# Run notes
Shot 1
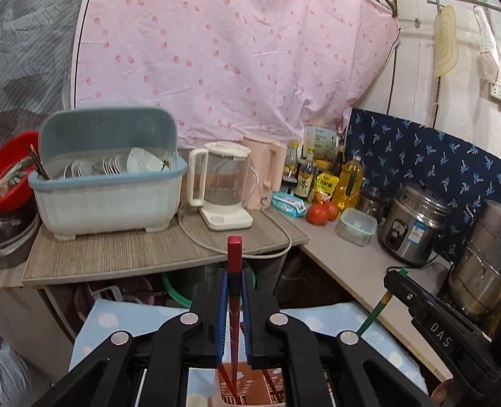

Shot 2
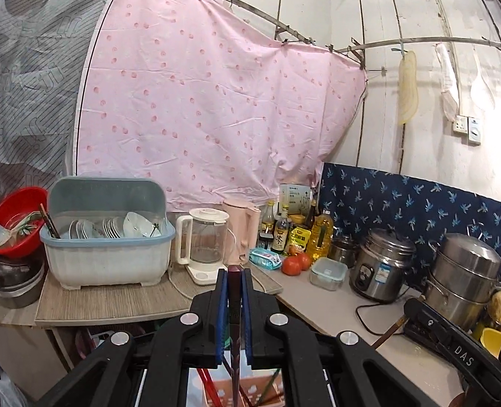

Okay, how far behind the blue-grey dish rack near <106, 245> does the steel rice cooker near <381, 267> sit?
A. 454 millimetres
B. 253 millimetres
B
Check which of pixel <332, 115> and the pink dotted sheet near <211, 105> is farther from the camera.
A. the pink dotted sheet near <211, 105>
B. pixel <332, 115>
B
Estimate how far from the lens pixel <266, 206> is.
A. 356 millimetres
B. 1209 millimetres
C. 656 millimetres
B
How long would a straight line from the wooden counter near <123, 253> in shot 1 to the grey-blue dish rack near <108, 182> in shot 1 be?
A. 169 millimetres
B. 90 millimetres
A
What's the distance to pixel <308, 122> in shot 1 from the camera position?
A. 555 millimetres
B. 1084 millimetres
B
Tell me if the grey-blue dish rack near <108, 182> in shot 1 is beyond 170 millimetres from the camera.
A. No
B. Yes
B
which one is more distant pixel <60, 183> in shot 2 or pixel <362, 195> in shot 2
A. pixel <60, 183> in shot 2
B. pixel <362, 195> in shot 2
B
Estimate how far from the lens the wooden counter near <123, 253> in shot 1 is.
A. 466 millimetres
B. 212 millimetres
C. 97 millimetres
A
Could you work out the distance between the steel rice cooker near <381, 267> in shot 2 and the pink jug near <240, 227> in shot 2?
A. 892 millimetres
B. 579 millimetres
B
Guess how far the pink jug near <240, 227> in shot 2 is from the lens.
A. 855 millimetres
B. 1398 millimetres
A
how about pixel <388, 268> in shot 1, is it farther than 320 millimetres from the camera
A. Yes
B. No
A
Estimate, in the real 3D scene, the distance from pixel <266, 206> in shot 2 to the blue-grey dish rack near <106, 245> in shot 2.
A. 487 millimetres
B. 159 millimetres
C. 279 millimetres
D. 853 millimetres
D
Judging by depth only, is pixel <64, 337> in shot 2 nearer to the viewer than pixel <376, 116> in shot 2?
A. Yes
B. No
A
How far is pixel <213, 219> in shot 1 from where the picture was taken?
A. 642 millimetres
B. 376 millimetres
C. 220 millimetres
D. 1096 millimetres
A
